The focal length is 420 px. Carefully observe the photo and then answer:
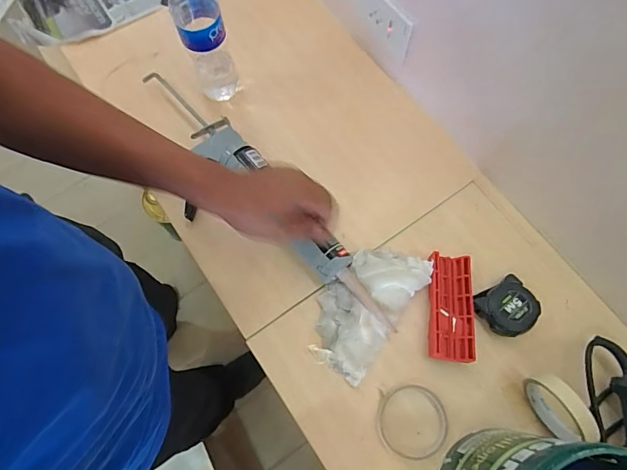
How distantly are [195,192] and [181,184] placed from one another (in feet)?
0.048

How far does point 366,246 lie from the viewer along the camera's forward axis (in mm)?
589

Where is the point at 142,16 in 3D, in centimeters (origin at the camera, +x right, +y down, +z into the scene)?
(-29.2, -37.3, 71.8)

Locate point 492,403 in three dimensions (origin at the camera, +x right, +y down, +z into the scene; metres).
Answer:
(0.224, 0.211, 0.525)

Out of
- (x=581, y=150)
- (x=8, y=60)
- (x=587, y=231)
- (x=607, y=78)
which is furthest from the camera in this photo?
(x=587, y=231)

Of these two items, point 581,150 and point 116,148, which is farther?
point 581,150

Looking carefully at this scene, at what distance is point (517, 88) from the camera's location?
0.491 meters

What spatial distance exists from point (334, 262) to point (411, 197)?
0.580 ft

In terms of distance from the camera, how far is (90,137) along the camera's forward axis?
393mm

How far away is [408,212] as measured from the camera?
614 millimetres

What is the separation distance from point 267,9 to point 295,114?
0.218 meters

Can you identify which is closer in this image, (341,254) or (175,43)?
(341,254)

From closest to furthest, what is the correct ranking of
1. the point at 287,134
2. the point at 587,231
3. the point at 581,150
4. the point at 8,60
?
the point at 8,60 → the point at 581,150 → the point at 587,231 → the point at 287,134

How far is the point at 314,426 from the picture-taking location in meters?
0.521

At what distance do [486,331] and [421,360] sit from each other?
0.316 ft

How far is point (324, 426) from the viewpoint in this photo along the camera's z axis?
52.0 cm

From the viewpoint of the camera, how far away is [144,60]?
0.693 m

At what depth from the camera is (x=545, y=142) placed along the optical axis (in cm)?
52.8

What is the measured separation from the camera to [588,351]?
512mm

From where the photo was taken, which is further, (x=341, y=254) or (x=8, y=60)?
(x=341, y=254)

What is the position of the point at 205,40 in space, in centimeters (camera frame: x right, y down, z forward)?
(-14.1, -25.3, 54.8)

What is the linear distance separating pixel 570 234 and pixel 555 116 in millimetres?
176

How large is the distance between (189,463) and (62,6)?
0.981 m
